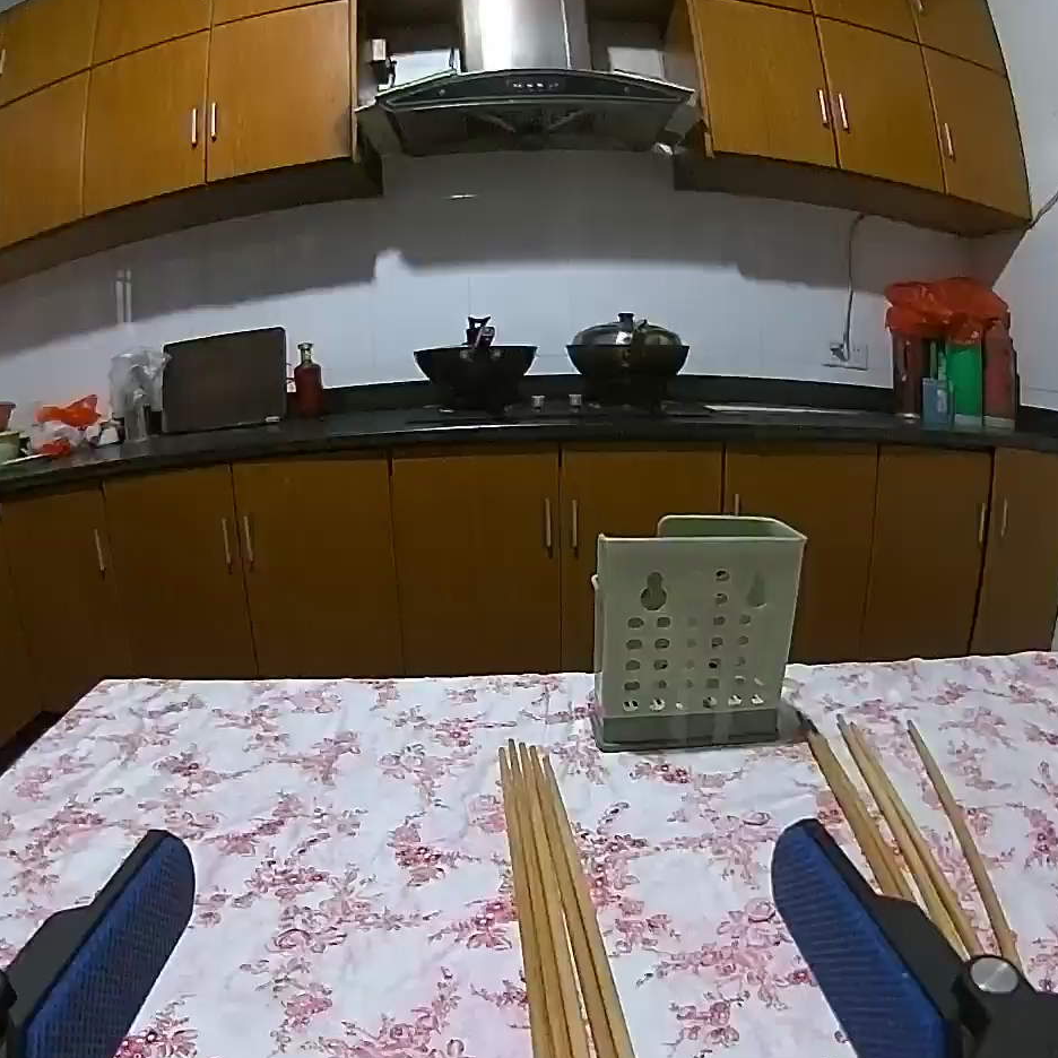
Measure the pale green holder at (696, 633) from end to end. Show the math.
Actual size ~ 16.0 cm
Opposite edges: (699, 514), (699, 748)
Apparent size = 748 - 514 = 234 px
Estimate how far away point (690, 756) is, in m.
0.446
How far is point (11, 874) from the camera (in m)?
0.325
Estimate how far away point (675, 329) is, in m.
1.929
